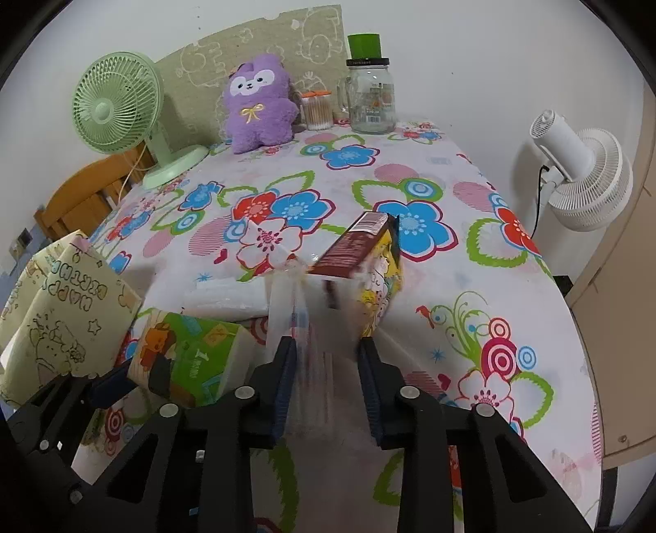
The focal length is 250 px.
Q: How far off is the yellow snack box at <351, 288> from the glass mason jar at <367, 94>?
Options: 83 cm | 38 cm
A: 38 cm
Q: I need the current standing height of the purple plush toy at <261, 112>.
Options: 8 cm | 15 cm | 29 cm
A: 15 cm
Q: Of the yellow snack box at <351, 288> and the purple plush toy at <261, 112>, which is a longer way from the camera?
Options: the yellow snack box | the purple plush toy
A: the purple plush toy
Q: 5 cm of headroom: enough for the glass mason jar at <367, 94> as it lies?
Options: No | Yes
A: No
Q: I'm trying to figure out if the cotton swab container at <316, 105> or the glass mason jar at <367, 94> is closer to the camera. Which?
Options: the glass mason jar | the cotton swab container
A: the glass mason jar
